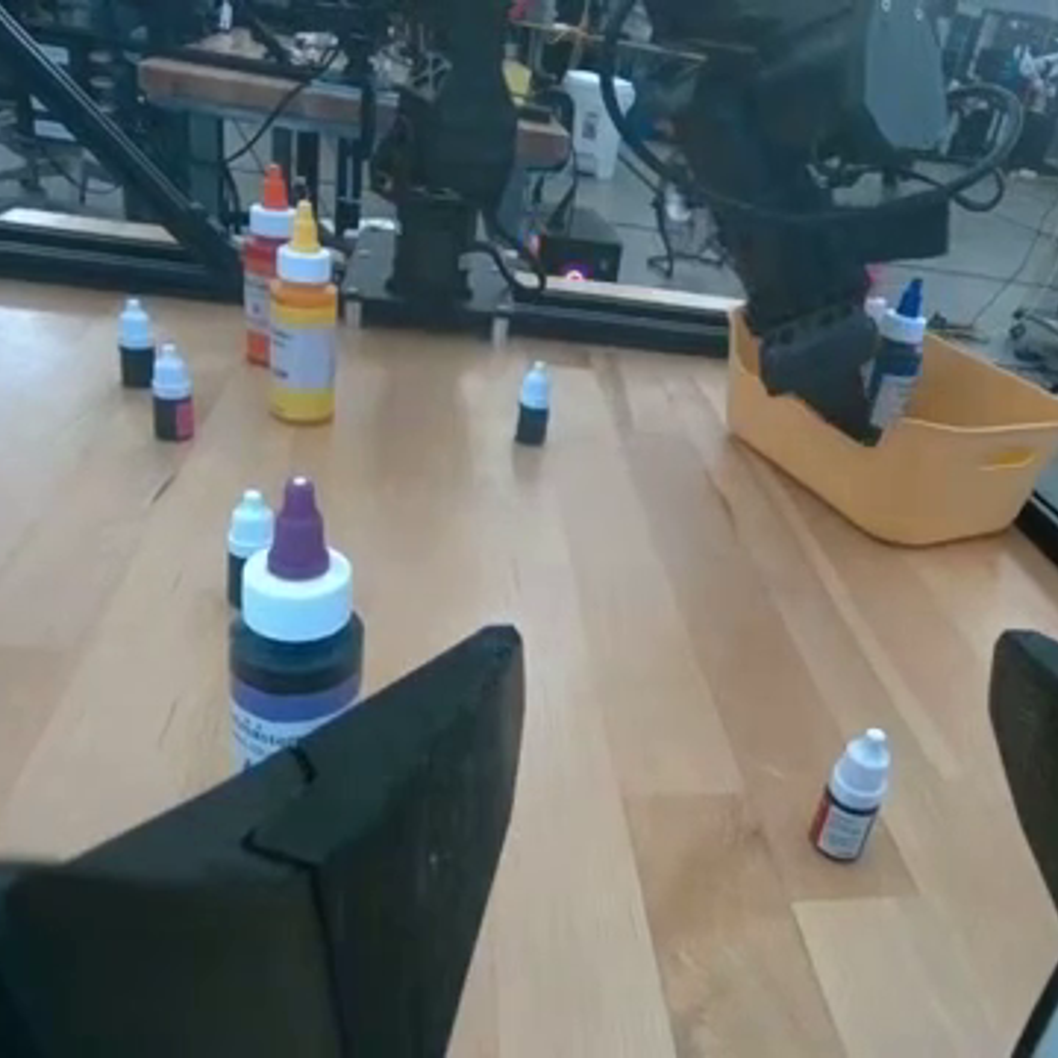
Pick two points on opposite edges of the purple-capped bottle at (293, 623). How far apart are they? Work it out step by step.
Physical span: about 3.1 cm
Opposite edges: (233, 623), (360, 623)
Span in pixels = 360 - 233 = 127 px
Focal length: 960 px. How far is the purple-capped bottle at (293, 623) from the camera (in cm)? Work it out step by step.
Distance from the camera = focal length * physical span / span in pixels = 960 * 3.1 / 127 = 23.4 cm
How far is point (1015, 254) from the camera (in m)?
3.755
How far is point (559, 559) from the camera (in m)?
0.449
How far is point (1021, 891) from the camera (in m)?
0.314
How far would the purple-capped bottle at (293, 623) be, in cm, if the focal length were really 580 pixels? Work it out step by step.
Distance from the camera = focal length * physical span / span in pixels = 580 * 3.1 / 127 = 14.2 cm
